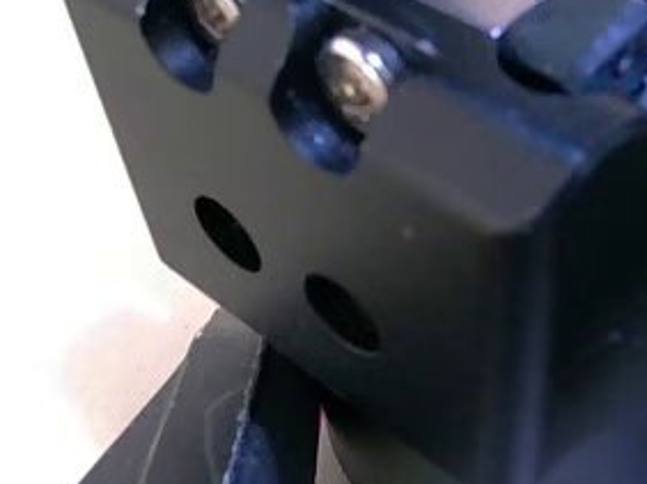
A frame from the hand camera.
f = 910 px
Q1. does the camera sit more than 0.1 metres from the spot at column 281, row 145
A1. No

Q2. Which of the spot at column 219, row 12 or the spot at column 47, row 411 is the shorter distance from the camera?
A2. It looks like the spot at column 219, row 12 is nearer.

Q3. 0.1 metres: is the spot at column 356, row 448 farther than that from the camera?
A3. No

